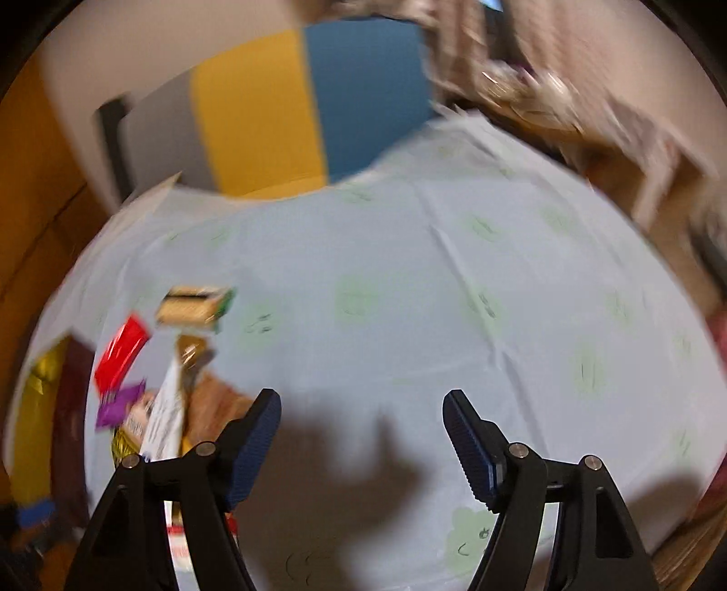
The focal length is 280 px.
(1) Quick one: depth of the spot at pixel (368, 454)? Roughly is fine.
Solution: 7 inches.
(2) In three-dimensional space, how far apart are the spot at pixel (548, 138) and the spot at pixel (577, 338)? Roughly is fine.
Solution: 29 inches.
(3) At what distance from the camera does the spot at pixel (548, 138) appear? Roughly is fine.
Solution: 22 inches.
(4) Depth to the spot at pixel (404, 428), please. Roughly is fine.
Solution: 8 inches.
